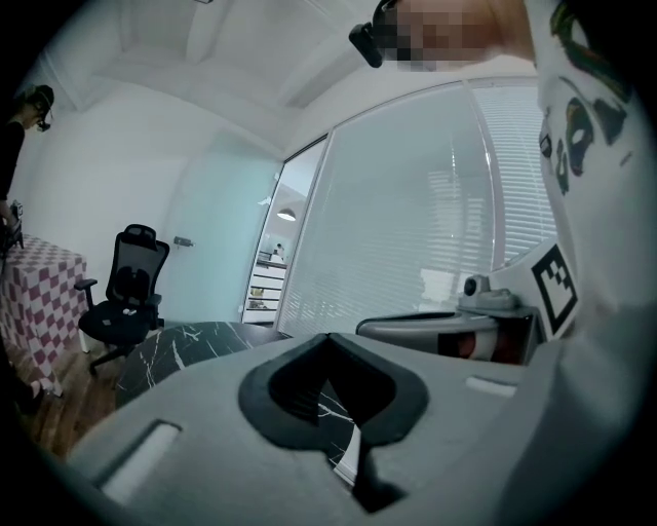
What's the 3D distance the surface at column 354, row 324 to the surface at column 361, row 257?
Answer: Around 0.32 m.
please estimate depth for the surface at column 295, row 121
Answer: Maybe 1.87 m.
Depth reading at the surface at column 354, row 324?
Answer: Roughly 0.68 m.
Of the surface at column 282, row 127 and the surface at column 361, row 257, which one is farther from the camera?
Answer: That would be the surface at column 282, row 127.
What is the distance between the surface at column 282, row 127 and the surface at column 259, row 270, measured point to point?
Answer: It's about 2.11 m.
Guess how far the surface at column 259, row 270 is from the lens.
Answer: Approximately 2.17 m.
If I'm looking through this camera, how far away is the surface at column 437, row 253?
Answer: 0.51 m.
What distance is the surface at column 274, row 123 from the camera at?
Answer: The camera is 1.67 m from the surface at column 274, row 123.
